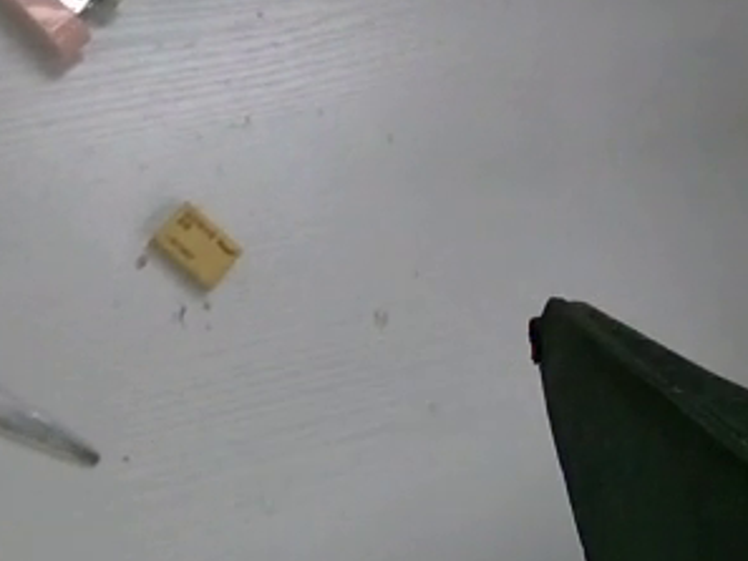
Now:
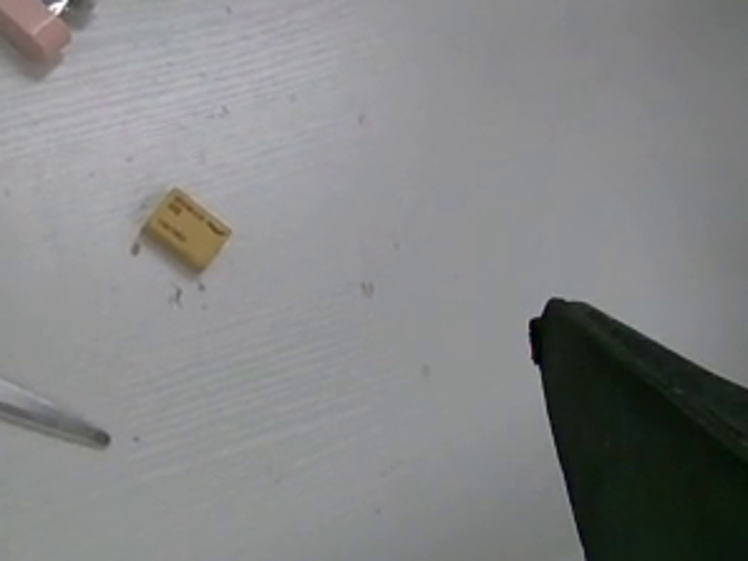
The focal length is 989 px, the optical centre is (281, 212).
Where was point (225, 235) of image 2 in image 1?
[235, 254]
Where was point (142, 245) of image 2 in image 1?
[148, 258]
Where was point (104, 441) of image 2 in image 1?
[93, 460]
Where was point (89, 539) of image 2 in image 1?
[69, 559]
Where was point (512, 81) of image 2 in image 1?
[555, 107]
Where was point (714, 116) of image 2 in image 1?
out of view
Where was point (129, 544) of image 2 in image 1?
out of view
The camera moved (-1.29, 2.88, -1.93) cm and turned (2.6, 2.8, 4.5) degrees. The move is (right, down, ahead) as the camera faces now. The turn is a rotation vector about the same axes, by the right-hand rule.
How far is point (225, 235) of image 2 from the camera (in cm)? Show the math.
In image 1: (235, 254)
Lens distortion: small
Corrected for the turn = (235, 254) rotated by (-2.6, -2.8, -4.5) degrees = (191, 305)
Parallax in y = 305 - 235 = 70 px
Pixels from centre = 305 - 212 = 93 px
Depth = (focal length * move down - pixels from centre * move ahead) / parallax = (989 * 2.88 - 93 * (-1.93)) / 70 = (2848.32 - (-179.49)) / 70 = 3027.81 / 70 = 43.3 cm
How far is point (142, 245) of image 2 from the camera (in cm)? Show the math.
In image 1: (148, 258)
Lens distortion: small
Corrected for the turn = (148, 258) rotated by (-2.6, -2.8, -4.5) degrees = (104, 316)
Parallax in y = 316 - 245 = 71 px
Pixels from centre = 316 - 212 = 104 px
Depth = (focal length * move down - pixels from centre * move ahead) / parallax = (989 * 2.88 - 104 * (-1.93)) / 71 = (2848.32 - (-200.72)) / 71 = 3049.04 / 71 = 42.9 cm
